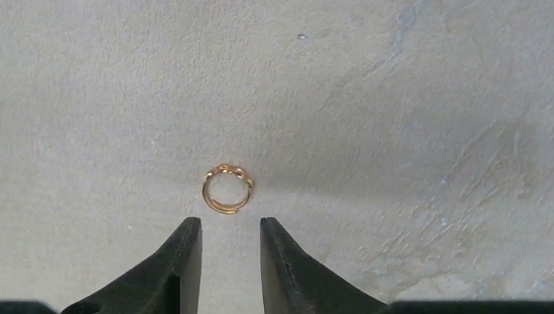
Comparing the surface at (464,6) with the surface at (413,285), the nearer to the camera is the surface at (464,6).
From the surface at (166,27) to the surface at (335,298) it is 12 centimetres.
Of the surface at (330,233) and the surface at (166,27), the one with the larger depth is the surface at (330,233).
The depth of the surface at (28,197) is 18 centimetres.
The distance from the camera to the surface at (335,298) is 8 centimetres.
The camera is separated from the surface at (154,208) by 18 centimetres.
